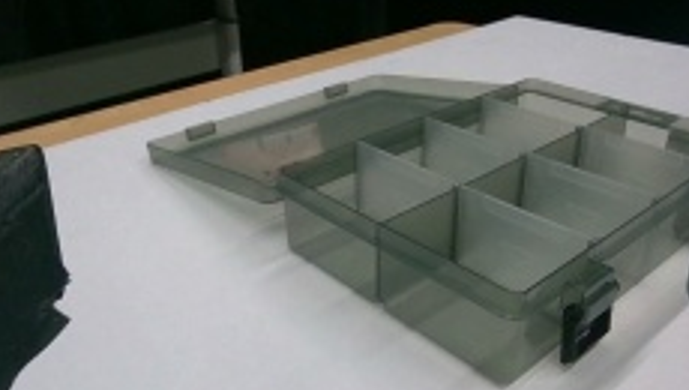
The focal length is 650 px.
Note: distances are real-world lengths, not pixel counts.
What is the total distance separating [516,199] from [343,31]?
2.571 metres

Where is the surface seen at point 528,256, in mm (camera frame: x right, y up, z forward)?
(73, -24, 259)

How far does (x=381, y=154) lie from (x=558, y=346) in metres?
0.116

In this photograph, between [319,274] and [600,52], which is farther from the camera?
[600,52]

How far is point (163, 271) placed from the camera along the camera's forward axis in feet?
0.971

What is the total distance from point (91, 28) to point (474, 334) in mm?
2029

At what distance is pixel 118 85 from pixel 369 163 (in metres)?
1.741

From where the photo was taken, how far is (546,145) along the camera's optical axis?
1.045 ft

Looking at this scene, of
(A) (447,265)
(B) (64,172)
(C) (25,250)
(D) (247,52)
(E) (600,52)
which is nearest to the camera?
(C) (25,250)

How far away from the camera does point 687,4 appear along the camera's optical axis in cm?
90.8

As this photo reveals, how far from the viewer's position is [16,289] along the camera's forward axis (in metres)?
0.067

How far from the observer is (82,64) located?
1806 mm

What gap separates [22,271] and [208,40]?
2.025 m

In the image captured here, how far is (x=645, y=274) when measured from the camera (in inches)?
11.15

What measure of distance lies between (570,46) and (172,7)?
1.752 meters

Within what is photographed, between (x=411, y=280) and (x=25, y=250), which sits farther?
(x=411, y=280)

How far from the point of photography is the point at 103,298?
0.278 metres

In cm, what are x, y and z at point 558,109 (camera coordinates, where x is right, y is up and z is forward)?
(12.8, 5.1, 39.1)

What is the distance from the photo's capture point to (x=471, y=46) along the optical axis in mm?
645

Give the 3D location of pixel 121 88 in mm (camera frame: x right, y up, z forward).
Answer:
(-657, 313, 1900)

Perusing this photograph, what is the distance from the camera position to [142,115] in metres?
0.528

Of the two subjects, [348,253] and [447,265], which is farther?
[348,253]

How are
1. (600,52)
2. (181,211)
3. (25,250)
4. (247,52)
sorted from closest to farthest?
(25,250)
(181,211)
(600,52)
(247,52)
